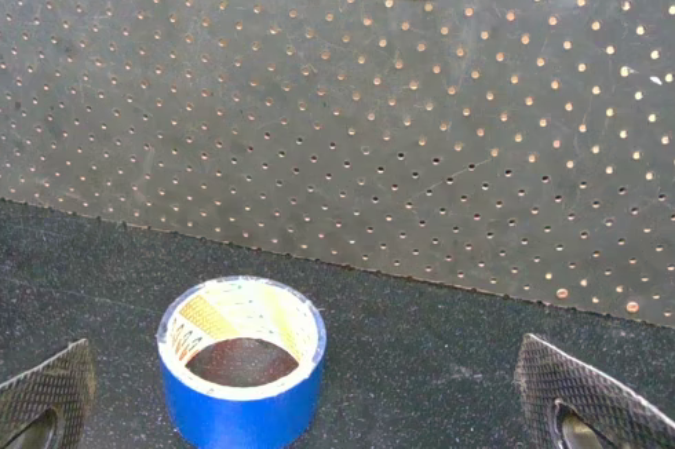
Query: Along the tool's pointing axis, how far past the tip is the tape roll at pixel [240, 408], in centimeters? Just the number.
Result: 6.5
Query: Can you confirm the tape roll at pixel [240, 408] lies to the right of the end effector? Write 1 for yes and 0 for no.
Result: 0
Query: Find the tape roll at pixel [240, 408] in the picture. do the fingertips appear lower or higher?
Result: higher
